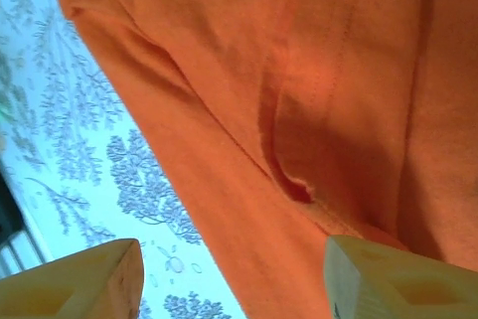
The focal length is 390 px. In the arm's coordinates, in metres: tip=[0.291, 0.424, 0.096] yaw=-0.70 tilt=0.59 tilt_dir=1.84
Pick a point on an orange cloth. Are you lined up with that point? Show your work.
Orange cloth: pixel (321, 53)
Where the gripper would land: (284, 207)
Offset right in the picture ≈ 0.002 m
Offset up in the picture ≈ 0.049 m
Picture right, in the arm's axes = (cos(yaw), sin(yaw)) = (cos(-0.70), sin(-0.70)) = (0.765, -0.644)
Picture up, in the arm's axes = (-sin(yaw), cos(yaw)) = (0.644, 0.765)
Move = offset right × picture right + offset up × picture up = 0.002 × (0.765, -0.644) + 0.049 × (0.644, 0.765) = (0.033, 0.036) m
Target = tip + move = (0.291, 0.424) + (0.033, 0.036) = (0.324, 0.460) m
Length of the move = √(0.033² + 0.036²) = 0.049 m
Lined up (within 0.02 m)? 0.049 ≥ 0.02, so no
